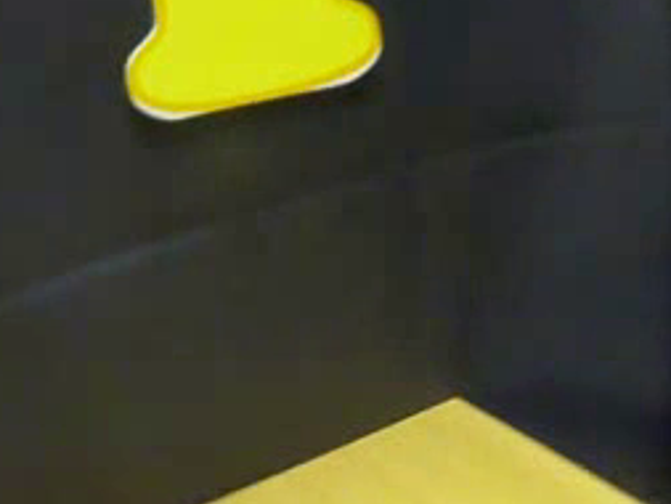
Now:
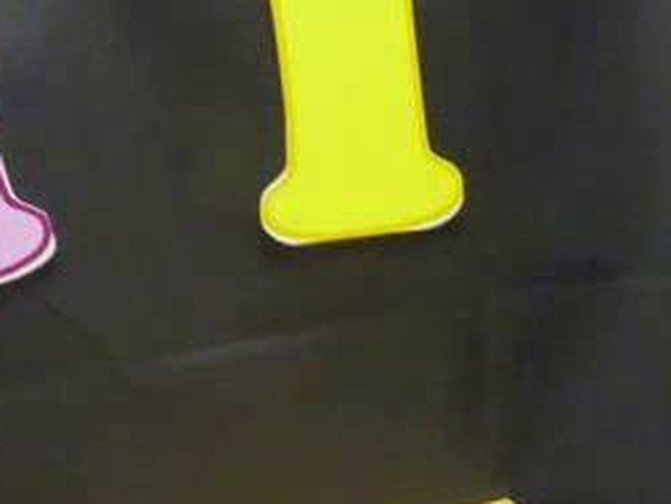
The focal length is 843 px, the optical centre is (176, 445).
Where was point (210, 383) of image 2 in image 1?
[89, 312]
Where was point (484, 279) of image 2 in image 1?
[409, 146]
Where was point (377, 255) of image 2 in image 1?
[278, 129]
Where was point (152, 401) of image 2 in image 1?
[19, 347]
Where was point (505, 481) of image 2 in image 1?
[457, 375]
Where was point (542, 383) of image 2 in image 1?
[486, 262]
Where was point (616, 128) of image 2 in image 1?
out of view
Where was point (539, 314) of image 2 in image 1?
[475, 181]
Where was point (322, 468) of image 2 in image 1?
[243, 397]
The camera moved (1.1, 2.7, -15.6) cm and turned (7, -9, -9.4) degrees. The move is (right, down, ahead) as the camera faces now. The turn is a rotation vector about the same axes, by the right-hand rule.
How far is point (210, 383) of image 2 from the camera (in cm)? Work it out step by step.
Same point in image 1: (89, 312)
Lens distortion: too large to triangulate
Estimated depth ≈ 68.9 cm
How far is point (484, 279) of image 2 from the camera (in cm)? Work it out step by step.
Same point in image 1: (409, 146)
Lens distortion: too large to triangulate
Estimated depth ≈ 69.1 cm
